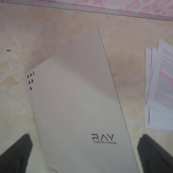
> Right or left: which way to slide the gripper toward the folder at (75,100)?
Left
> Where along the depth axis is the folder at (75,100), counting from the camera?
~18.8 cm
